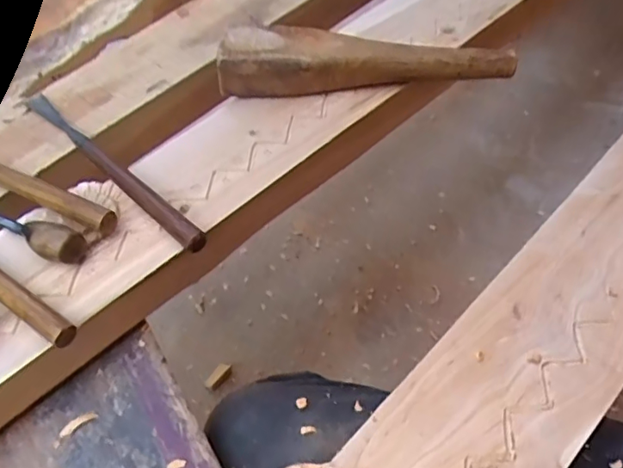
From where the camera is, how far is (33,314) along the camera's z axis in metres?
0.364

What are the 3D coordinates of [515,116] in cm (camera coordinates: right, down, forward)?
(56.4, -32.6, 147.2)

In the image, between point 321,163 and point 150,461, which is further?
point 321,163

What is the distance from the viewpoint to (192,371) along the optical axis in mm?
989

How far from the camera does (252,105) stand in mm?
508

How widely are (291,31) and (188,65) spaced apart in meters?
0.123

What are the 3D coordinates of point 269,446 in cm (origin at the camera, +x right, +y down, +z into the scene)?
(-3.0, 15.3, 38.1)

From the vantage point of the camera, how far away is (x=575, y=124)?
1.458 metres

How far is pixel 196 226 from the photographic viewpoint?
407 millimetres

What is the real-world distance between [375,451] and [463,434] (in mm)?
57

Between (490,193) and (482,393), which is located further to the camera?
(490,193)

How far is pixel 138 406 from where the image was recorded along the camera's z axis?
0.394m

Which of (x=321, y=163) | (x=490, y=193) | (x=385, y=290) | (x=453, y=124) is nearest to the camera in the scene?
(x=321, y=163)

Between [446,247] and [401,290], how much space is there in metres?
0.158

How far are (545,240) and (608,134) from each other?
1.228 metres

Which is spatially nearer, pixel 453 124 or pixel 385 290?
pixel 385 290

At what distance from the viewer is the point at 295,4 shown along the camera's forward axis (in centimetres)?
62.8

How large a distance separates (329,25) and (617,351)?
0.511 m

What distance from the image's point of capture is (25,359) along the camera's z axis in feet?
1.194

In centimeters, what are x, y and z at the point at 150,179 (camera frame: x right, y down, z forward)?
(-13.6, -4.6, 44.6)

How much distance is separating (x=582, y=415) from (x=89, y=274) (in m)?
0.355

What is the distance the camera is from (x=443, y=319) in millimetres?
1031

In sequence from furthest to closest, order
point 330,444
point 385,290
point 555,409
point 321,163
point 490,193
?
point 490,193 > point 385,290 > point 321,163 > point 330,444 > point 555,409
